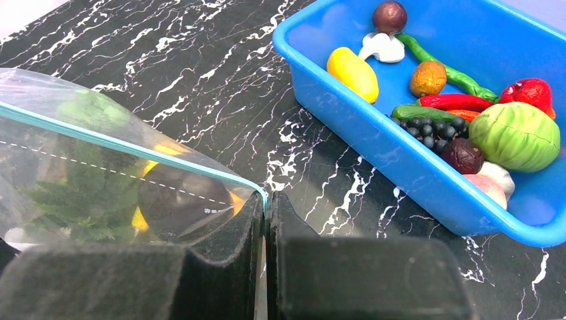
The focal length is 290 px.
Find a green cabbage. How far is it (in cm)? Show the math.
Location: (515, 133)
Opposite edges: (503, 166), (528, 104)
Size in pixels = √((528 − 503)² + (166 − 104)²) = 67 px
True size ≈ 8.1 cm
Distance from the camera = focal length × true size / size in pixels = 290 × 8.1 / 67 = 35.1 cm
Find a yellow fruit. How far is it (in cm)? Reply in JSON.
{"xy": [348, 68], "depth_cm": 44.8}
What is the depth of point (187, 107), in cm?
47.9
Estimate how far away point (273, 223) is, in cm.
10.0
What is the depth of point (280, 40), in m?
0.375
